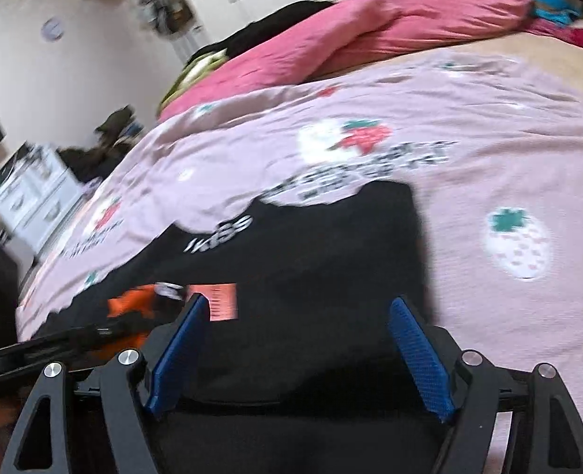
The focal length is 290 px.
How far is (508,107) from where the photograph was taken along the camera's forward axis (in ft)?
0.975

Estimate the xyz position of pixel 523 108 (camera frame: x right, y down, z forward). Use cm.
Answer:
(33.2, -17.9, 28.1)

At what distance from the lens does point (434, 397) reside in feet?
0.221

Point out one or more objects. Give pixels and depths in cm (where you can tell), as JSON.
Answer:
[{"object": "lilac strawberry-print sheet", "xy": [515, 151], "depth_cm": 23.7}, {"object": "white dresser", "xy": [35, 198]}, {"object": "shirt", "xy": [326, 254], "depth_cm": 24.6}, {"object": "cuff", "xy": [129, 304], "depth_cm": 21.3}]

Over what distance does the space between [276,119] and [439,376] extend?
57.6 centimetres

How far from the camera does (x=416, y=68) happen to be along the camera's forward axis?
1.679ft

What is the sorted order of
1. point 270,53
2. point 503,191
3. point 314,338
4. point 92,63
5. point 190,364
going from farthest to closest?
point 92,63 > point 270,53 > point 503,191 > point 314,338 > point 190,364

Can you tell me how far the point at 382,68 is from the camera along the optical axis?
59.4 cm

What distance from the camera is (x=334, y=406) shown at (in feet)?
0.520

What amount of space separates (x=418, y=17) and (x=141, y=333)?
1028 mm

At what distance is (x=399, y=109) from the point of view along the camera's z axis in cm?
40.8

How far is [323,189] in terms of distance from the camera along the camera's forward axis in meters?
0.337

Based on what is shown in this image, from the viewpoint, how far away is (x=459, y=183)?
250mm

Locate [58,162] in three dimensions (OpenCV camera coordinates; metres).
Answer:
(-1.433, -0.434, 1.290)

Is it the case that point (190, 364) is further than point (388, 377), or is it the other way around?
point (388, 377)

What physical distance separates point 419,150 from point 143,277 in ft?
1.252

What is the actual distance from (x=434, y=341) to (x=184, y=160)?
0.597 m

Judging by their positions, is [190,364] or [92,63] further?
[92,63]
